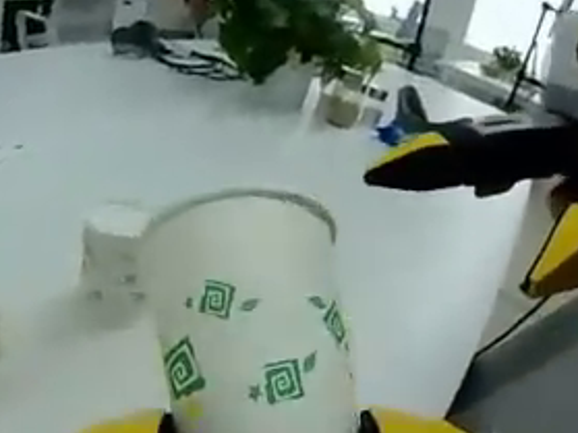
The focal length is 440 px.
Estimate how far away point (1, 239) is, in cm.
38.2
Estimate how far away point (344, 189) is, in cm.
64.9
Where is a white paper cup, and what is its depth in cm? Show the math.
Position in the image: (237, 262)
Edges: (163, 351), (346, 329)
Apparent size = √((346 − 163)² + (351 − 329)²) = 184 px
Actual size ≈ 5.0 cm
Depth = focal length × actual size ÷ apparent size = 440 × 5.0 ÷ 184 = 12.0 cm
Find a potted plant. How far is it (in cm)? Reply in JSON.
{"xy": [286, 32], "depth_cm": 80.2}
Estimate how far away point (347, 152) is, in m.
0.788
